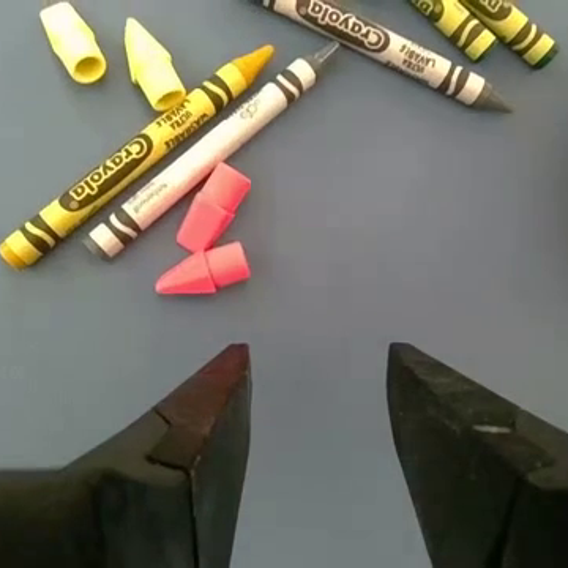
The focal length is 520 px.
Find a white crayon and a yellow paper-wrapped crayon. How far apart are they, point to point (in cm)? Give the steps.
White crayon: pixel (134, 215), depth ≈ 13.5 cm
Yellow paper-wrapped crayon: pixel (470, 33), depth ≈ 15.3 cm
Gap across the image ≈ 11.1 cm
Depth gap = 15.3 - 13.5 = 1.8 cm
Straight-line distance = √(gap across the image² + depth gap²) = √(11.1² + 1.8²) = 11.2 cm
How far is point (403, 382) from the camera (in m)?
0.095
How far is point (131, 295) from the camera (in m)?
0.139
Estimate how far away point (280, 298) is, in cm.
14.5
